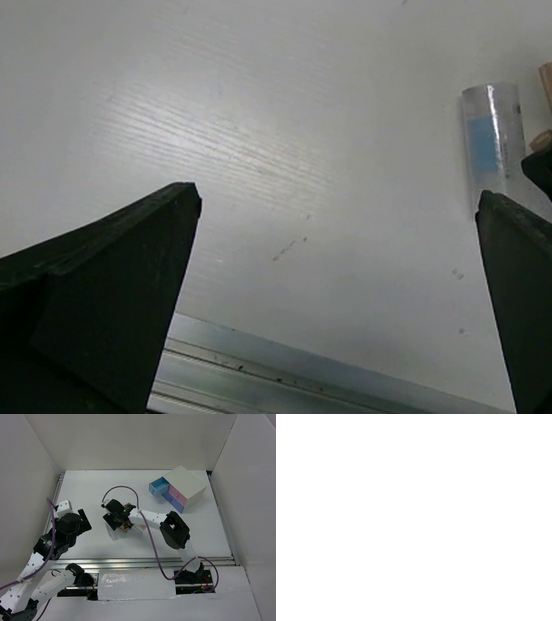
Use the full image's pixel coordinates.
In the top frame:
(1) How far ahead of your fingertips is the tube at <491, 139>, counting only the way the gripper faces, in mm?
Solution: Approximately 152 mm
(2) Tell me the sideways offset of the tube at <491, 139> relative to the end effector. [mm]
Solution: Right by 100 mm
